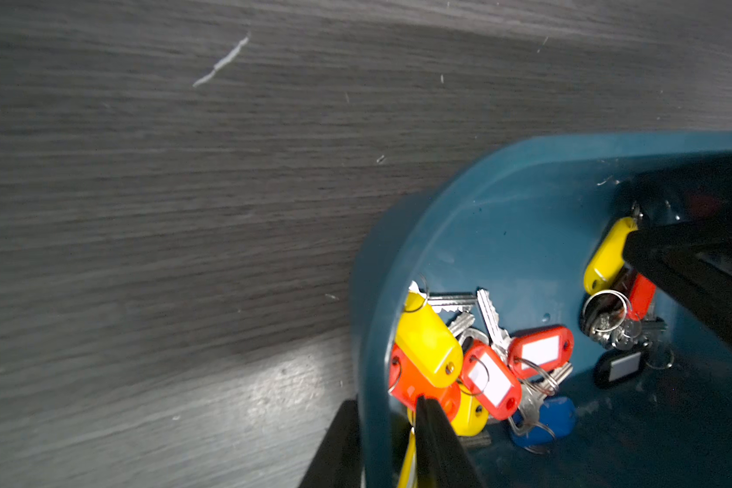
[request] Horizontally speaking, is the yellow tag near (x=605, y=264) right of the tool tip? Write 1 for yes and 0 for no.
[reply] 1
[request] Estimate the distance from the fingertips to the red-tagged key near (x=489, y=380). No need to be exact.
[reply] 6cm in a straight line.
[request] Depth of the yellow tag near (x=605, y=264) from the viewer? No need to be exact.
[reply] Its depth is about 16cm.
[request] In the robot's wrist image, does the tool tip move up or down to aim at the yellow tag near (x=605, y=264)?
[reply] Up.
